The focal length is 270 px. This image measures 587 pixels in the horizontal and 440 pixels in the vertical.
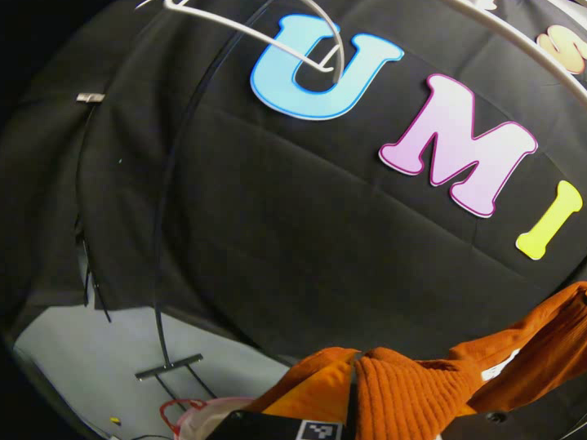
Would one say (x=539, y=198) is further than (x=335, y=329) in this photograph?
No

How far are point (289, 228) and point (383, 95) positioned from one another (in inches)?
15.73

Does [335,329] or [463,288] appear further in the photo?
[335,329]

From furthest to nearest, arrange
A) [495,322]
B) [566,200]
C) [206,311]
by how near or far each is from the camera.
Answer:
[206,311] → [495,322] → [566,200]

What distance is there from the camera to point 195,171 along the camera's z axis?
63.4 cm

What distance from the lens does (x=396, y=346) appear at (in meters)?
0.660

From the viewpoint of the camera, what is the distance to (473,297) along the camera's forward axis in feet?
1.833

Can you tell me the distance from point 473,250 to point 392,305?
0.894 feet

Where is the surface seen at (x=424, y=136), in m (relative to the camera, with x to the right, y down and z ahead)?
(0.264, -0.209, 0.479)

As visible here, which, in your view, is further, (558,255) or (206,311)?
(206,311)

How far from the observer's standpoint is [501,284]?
53.1 cm

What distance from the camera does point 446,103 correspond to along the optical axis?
447 mm

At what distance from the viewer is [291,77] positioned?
1.656 ft

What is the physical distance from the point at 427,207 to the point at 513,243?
28.6 centimetres

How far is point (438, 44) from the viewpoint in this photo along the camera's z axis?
1.359ft

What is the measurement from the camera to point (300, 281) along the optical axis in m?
0.665

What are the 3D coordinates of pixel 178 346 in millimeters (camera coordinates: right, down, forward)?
(-488, 522, 840)

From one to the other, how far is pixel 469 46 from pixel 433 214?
0.504 m

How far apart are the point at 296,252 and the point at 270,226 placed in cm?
9.6

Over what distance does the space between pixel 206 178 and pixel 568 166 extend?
3.207ft

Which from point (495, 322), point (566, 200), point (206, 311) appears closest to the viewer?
point (566, 200)

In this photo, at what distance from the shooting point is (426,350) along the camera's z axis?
641 millimetres

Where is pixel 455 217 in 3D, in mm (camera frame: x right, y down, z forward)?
(368, -11, 514)
